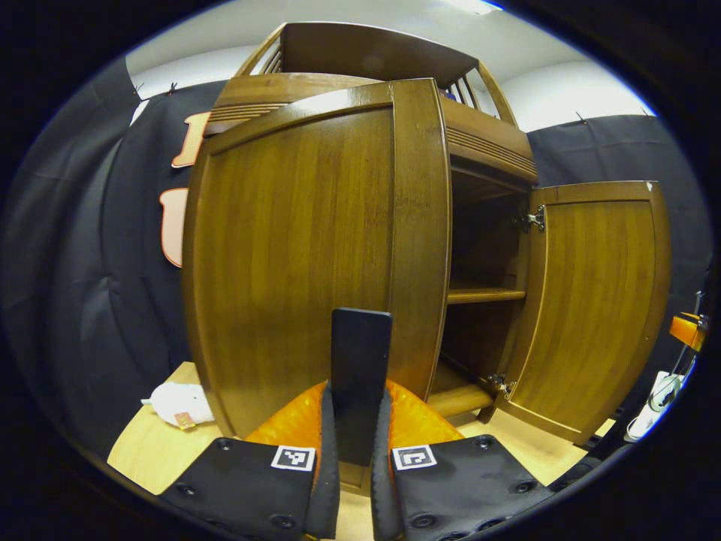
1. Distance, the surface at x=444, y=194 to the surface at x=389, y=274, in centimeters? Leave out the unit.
6.7
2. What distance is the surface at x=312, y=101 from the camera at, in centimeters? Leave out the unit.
15.4
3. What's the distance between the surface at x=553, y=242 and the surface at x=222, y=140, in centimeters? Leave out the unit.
49.3
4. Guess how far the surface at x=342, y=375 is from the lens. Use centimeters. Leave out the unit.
10.5
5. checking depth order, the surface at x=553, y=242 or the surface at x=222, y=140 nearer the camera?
surface at x=222, y=140
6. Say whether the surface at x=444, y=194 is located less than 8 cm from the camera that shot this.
No
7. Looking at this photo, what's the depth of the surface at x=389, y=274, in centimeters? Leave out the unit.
15.3
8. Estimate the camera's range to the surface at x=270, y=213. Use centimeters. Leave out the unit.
17.6
